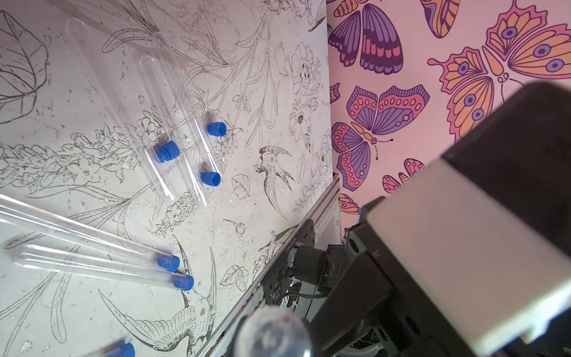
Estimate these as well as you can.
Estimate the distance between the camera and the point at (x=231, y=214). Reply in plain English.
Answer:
0.355 m, roughly.
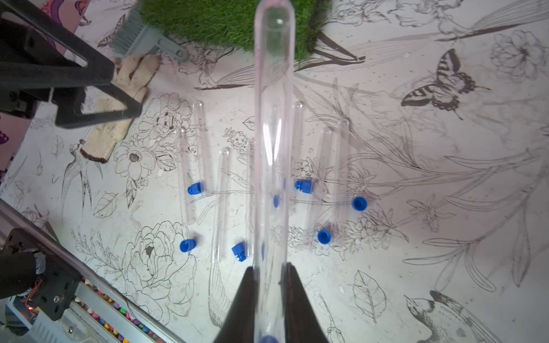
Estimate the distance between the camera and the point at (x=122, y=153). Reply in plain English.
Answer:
0.352 m, roughly.
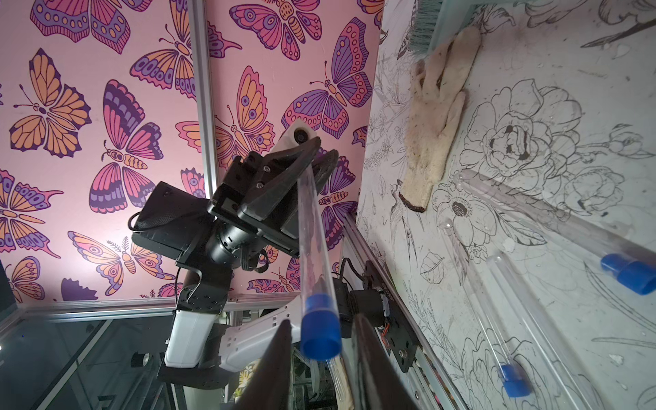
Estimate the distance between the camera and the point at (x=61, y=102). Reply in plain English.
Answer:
0.521 m, roughly.
